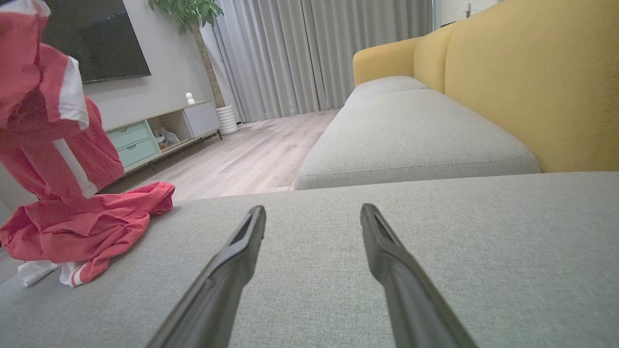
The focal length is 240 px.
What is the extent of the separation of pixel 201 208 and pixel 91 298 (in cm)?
20.6

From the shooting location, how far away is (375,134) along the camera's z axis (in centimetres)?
66.4

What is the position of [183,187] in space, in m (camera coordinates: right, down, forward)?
(-0.919, -0.045, 1.723)

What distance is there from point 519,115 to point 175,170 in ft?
7.720

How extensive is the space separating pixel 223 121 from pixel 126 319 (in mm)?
3255

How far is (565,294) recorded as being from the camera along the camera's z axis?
0.548ft

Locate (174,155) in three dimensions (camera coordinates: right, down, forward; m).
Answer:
(-1.568, -0.442, 2.744)

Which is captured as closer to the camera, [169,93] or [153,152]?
[153,152]

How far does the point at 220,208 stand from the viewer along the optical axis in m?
0.428

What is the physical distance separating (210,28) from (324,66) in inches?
68.05

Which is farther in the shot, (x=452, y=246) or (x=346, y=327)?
(x=452, y=246)

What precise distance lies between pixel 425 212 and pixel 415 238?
53mm

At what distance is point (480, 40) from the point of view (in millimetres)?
806

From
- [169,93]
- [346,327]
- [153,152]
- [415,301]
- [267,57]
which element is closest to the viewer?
[415,301]

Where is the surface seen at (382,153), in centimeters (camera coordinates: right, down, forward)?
(17.5, -9.5, 57.2)

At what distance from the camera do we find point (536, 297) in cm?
17.0

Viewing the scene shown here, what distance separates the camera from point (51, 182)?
285mm

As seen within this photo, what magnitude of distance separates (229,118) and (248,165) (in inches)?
64.35

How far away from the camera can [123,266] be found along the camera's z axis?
31.2 centimetres

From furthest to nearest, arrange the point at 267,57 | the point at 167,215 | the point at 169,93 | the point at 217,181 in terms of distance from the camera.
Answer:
the point at 267,57
the point at 169,93
the point at 217,181
the point at 167,215

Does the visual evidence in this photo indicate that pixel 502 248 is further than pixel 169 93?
No

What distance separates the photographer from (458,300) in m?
0.180

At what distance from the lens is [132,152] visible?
1942 millimetres
